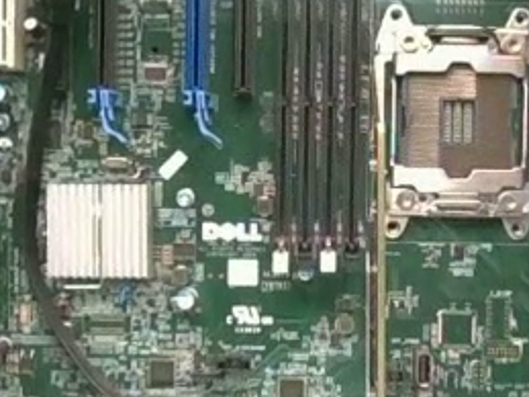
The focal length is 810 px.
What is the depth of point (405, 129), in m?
0.360
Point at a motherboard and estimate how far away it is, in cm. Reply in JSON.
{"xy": [362, 33], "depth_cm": 36.0}
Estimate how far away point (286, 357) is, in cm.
36.5
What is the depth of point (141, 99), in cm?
36.0
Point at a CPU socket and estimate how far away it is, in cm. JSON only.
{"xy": [462, 97], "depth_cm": 36.0}
